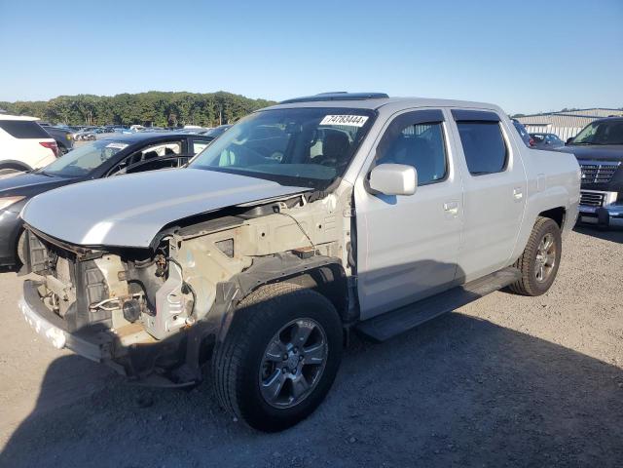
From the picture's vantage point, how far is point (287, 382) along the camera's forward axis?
3.12 metres

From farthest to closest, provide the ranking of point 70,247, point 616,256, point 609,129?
point 609,129, point 616,256, point 70,247

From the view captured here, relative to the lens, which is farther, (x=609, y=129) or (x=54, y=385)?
(x=609, y=129)

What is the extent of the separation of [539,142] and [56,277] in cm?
2041

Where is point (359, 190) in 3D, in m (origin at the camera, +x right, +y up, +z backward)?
(0.32, 0.29, -3.38)

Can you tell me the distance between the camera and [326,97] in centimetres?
440

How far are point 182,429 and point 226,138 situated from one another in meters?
2.48

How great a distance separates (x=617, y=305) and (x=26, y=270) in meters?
5.55

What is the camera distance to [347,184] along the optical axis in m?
3.35

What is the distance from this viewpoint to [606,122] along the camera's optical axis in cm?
1044

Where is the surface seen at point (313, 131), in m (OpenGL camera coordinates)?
(0.02, 0.79, -3.89)

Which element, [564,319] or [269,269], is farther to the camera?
[564,319]

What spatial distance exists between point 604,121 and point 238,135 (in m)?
9.15

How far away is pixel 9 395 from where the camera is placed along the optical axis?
350 cm

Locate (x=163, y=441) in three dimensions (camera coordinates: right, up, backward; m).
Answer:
(-0.89, -1.24, -3.03)

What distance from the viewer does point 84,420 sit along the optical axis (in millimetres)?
3215

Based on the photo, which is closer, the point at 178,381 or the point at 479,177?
the point at 178,381

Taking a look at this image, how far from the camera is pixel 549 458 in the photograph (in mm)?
2900

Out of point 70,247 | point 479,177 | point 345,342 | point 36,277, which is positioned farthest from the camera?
point 36,277

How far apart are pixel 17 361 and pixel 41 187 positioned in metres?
2.72

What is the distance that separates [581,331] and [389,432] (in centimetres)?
256

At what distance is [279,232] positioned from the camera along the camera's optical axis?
3.10 m

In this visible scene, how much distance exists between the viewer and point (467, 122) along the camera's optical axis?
4.44 meters
